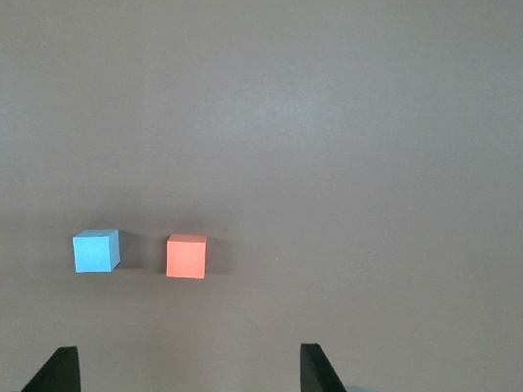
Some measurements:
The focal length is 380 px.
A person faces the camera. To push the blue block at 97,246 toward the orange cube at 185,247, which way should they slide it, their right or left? left
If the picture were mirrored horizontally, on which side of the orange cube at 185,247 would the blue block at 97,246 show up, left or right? right
